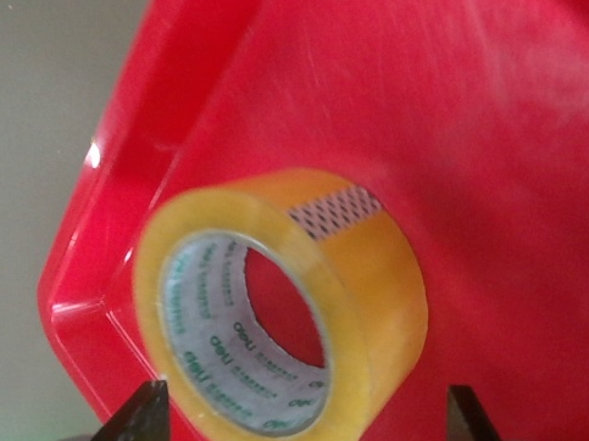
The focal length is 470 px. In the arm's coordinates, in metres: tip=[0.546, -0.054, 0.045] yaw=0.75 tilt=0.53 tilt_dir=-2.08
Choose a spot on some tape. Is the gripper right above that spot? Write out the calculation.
Tape: at (278, 321)
Going straight down, the gripper lands at: (312, 395)
Offset right in the picture ≈ -0.047 m
Offset up in the picture ≈ -0.003 m
Picture right, in the arm's axes = (cos(yaw), sin(yaw)) = (cos(0.75), sin(0.75)) = (0.732, 0.682)
Picture up, in the arm's axes = (-sin(yaw), cos(yaw)) = (-0.682, 0.732)
Move = offset right × picture right + offset up × picture up = -0.047 × (0.732, 0.682) + (-0.003) × (-0.682, 0.732) = (-0.032, -0.034) m
Goal = tip + move = (0.546, -0.054) + (-0.032, -0.034) = (0.514, -0.088) m
Length of the move = √((-0.032)² + (-0.034)²) = 0.047 m
Lined up (within 0.02 m)? 0.047 ≥ 0.02, so no
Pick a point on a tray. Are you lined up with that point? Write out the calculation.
Tray: at (560, 112)
Going straight down, the gripper lands at: (312, 395)
Offset right in the picture ≈ 0.067 m
Offset up in the picture ≈ 0.095 m
Picture right, in the arm's axes = (cos(yaw), sin(yaw)) = (cos(0.75), sin(0.75)) = (0.732, 0.682)
Picture up, in the arm's axes = (-sin(yaw), cos(yaw)) = (-0.682, 0.732)
Move = offset right × picture right + offset up × picture up = 0.067 × (0.732, 0.682) + 0.095 × (-0.682, 0.732) = (-0.016, 0.115) m
Goal = tip + move = (0.546, -0.054) + (-0.016, 0.115) = (0.530, 0.061) m
Length of the move = √((-0.016)² + 0.115²) = 0.116 m
Lined up (within 0.02 m)? 0.116 ≥ 0.02, so no
